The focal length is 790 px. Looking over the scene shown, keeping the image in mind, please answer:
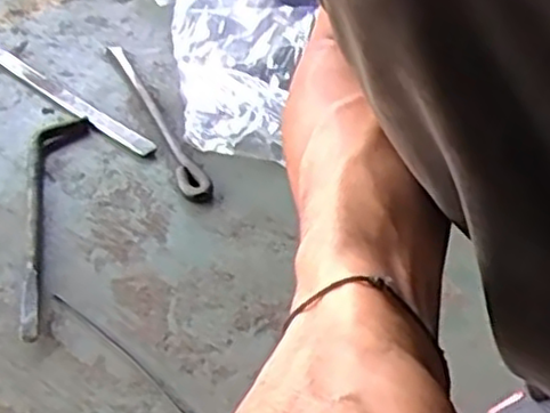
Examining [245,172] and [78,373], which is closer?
[78,373]

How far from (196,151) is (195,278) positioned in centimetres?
16.4

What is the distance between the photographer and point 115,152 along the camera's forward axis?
2.423ft

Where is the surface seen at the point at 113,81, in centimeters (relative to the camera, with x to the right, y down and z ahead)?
(-17.5, -13.5, 84.6)

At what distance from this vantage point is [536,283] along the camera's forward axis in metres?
0.28

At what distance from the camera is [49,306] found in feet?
1.89

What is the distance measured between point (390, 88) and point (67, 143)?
559 mm

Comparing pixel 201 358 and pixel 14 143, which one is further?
pixel 14 143

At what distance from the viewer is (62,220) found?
653 mm

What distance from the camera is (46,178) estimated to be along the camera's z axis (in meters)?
0.69

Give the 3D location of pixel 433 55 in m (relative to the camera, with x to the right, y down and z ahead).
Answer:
(0.042, -0.041, 0.213)

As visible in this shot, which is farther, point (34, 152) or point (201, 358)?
point (34, 152)

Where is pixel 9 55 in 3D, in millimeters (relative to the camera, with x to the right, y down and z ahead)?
(-298, -170, 871)

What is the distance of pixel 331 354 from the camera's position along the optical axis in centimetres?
18.9

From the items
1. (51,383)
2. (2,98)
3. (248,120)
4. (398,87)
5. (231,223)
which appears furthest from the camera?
(2,98)

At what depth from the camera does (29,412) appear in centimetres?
50.8

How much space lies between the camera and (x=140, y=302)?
0.59 m

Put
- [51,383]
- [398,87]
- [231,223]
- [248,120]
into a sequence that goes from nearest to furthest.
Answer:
[398,87] → [51,383] → [231,223] → [248,120]

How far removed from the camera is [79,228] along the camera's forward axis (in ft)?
2.13

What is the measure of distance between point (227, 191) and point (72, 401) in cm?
24.4

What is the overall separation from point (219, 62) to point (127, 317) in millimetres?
318

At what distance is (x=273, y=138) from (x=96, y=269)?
0.679 ft

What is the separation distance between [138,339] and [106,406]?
0.06 m
